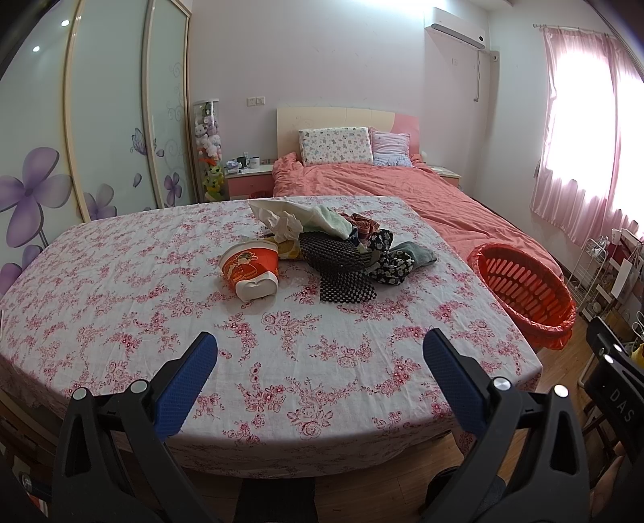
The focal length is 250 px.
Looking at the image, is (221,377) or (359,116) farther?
(359,116)

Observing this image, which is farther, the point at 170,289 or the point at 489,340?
the point at 170,289

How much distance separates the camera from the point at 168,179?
162.0cm

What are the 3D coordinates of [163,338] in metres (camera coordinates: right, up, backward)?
(-0.193, -0.092, -0.250)

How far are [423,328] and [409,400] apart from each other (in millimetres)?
101

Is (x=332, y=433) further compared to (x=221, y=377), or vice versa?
(x=221, y=377)

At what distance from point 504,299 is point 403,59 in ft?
8.789

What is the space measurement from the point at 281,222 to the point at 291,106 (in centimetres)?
224.5

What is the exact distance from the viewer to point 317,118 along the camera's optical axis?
207.9 centimetres

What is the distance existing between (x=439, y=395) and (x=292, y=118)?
7.881 ft

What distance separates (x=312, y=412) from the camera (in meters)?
0.197

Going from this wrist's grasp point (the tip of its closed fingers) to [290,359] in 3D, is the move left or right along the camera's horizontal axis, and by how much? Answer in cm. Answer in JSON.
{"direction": "left", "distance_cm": 3.2}

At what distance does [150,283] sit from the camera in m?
0.333

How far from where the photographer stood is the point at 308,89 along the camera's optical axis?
6.500 feet

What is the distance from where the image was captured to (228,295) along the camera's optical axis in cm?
32.4

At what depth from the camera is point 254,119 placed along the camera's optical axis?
2060mm

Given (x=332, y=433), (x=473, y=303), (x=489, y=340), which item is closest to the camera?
(x=332, y=433)

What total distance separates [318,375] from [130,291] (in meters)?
0.323

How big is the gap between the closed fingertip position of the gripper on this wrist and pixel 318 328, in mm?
159

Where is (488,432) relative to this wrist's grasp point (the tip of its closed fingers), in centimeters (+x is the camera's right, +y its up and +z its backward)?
(4.7, -1.3, 8.5)

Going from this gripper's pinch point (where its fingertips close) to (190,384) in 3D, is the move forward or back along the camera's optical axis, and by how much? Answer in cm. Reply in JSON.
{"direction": "back", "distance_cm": 4.8}

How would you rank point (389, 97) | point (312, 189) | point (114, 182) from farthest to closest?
1. point (389, 97)
2. point (312, 189)
3. point (114, 182)

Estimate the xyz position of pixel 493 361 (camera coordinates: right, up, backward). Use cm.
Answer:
(20.9, -12.0, -23.1)

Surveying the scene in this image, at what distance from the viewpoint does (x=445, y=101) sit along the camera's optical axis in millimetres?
2187

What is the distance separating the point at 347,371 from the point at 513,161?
320.4 centimetres

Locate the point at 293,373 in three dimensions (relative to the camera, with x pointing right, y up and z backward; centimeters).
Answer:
(-2.8, -11.1, -23.2)

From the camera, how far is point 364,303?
321mm
